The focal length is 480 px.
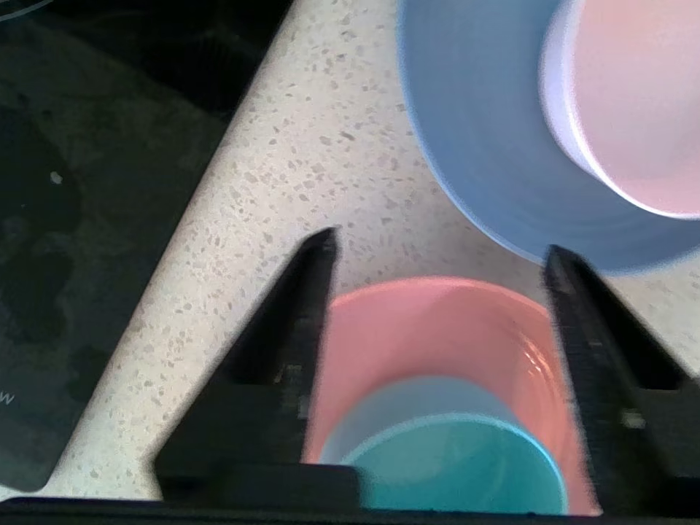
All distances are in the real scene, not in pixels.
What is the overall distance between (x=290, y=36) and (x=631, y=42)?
137 millimetres

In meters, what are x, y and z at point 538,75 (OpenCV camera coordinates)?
(0.078, -0.077, 0.188)

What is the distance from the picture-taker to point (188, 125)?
0.190 m

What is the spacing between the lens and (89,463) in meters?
0.222

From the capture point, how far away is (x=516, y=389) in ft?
0.740

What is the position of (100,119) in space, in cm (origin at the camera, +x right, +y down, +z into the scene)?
(-9.4, -5.4, 18.9)

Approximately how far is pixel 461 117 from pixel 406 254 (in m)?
0.063

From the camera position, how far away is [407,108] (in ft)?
0.577

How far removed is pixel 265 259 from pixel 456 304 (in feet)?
0.282

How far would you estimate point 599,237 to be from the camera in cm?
20.0

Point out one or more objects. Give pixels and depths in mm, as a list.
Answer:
- salmon plate (432,329): 213 mm
- blue-grey plate (482,146): 191 mm

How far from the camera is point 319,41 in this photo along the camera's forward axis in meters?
0.185

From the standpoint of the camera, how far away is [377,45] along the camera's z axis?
188mm

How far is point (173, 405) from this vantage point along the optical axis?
0.727 feet

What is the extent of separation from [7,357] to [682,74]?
315 mm
